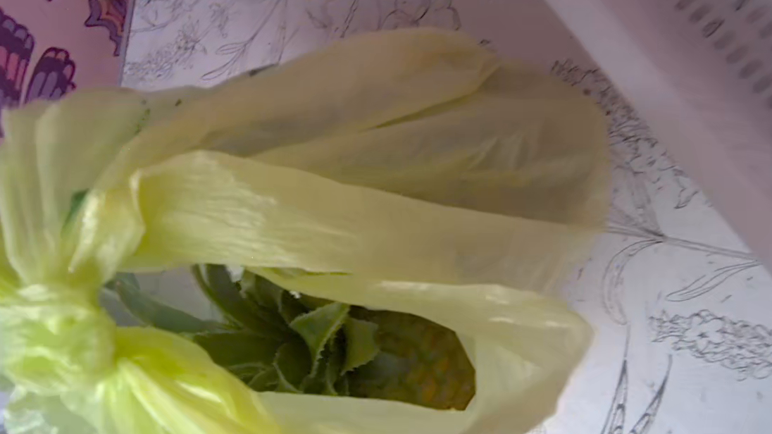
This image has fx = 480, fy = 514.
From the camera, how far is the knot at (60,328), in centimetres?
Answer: approx. 10.1cm
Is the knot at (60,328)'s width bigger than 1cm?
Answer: yep
